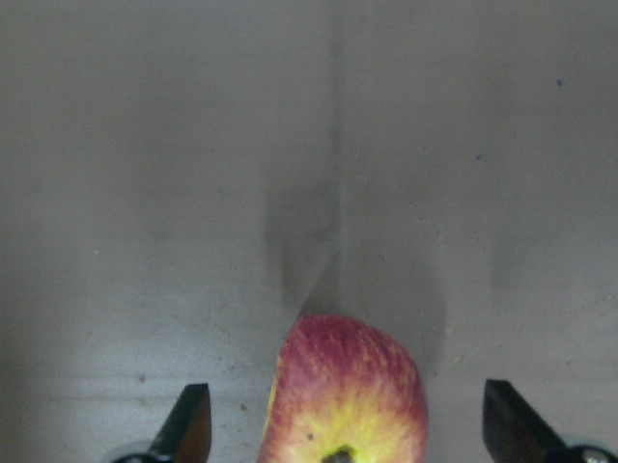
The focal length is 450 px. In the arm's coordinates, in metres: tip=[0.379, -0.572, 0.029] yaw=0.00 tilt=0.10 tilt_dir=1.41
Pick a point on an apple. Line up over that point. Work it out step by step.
Apple: pixel (349, 404)
Where the gripper would land: (344, 394)
Gap right in the picture ~ -0.001 m
Gap up in the picture ~ 0.008 m (measured in the arm's xy plane; from this camera angle, the point appears below the landing spot)
Picture right, in the arm's axes = (cos(yaw), sin(yaw)) = (cos(0.00), sin(0.00)) = (1.000, 0.000)
Picture up, in the arm's axes = (-sin(yaw), cos(yaw)) = (0.000, 1.000)
Move = gap right * picture right + gap up * picture up = -0.001 * (1.000, 0.000) + 0.008 * (0.000, 1.000) = (-0.001, 0.008) m
Goal = tip + move = (0.379, -0.572) + (-0.001, 0.008) = (0.378, -0.564) m
Distance to move = sqrt((-0.001)**2 + 0.008**2) = 0.008 m
Lined up already (within 0.02 m)? 0.008 < 0.02, so yes
